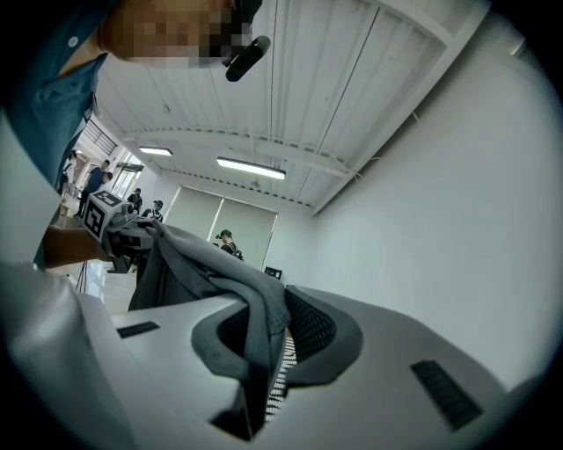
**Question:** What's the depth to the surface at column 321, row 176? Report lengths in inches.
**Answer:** 89.5 in from the camera.

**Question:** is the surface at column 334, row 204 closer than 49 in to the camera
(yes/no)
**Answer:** No

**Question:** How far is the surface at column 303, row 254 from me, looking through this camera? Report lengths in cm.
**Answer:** 338.8 cm, roughly.

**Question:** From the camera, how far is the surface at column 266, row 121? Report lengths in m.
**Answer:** Close to 1.482 m.

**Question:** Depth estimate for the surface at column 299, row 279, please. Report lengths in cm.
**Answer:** About 320.9 cm from the camera.

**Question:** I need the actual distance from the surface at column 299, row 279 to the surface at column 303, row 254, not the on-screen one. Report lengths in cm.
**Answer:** I get 64.4 cm.

